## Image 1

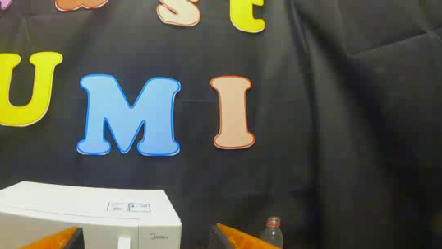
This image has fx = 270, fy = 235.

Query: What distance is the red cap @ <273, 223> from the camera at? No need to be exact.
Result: Somewhere near 0.55 meters.
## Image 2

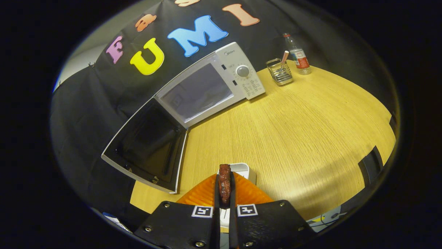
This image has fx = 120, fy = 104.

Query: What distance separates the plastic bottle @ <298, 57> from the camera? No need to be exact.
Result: The depth is 0.30 meters.
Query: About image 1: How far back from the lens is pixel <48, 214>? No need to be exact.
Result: About 0.36 meters from the camera.
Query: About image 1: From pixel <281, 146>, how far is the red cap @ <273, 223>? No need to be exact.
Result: About 0.46 meters apart.
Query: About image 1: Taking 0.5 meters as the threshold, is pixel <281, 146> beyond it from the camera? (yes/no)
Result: yes
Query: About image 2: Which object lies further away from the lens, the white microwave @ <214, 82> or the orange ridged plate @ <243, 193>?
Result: The white microwave.
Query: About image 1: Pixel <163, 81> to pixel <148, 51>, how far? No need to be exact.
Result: 0.14 meters or so.
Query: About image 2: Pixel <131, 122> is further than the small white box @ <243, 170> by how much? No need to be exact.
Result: Around 0.06 meters deeper.
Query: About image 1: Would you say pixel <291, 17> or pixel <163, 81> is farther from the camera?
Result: The farther one is pixel <291, 17>.
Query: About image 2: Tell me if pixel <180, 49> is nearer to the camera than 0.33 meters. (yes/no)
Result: no
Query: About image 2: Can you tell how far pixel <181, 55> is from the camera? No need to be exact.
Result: 0.67 meters, roughly.
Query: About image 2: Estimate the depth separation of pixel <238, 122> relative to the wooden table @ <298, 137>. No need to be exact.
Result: Just about 0.16 meters.
